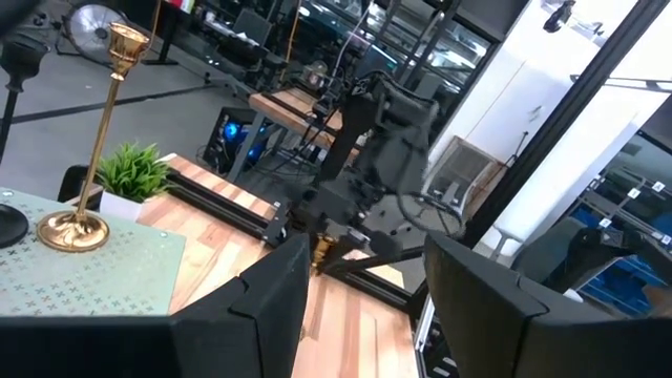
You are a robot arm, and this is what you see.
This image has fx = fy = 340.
To bring the tool in line with the tall gold holder at <74, 231>, nudge it left.
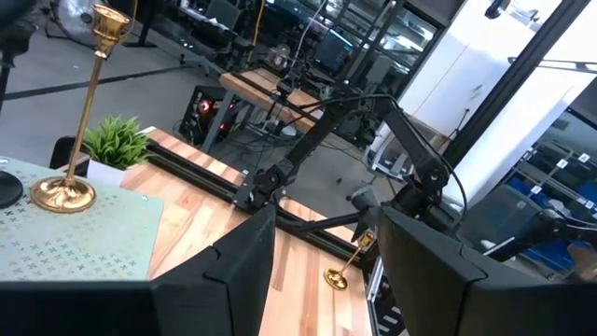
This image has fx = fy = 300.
To bring the tool in line with the tall gold holder at <62, 195>, nudge it left.
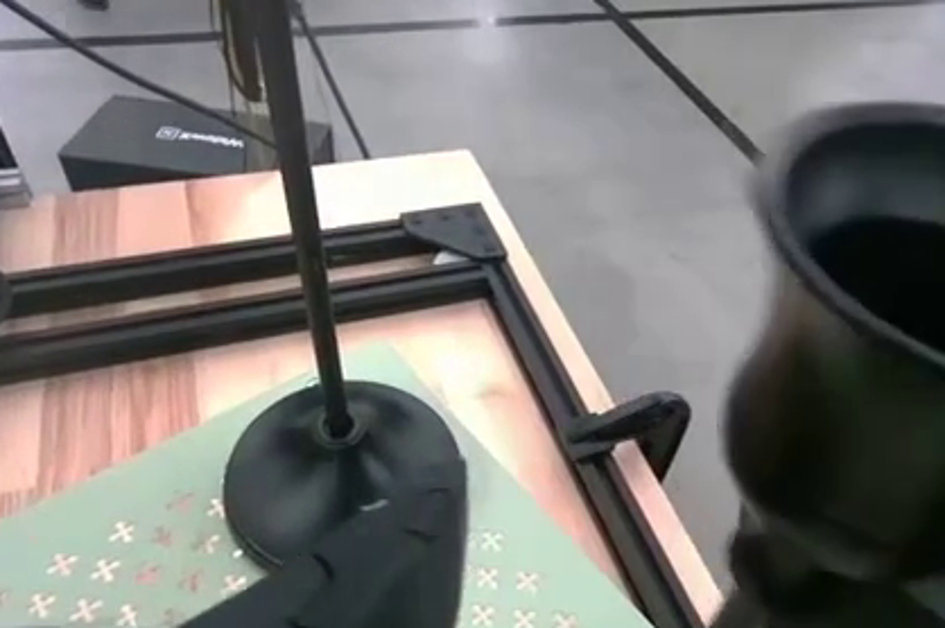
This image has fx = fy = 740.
To bring the tool in line with the black stem at <281, 44>, nudge it left.
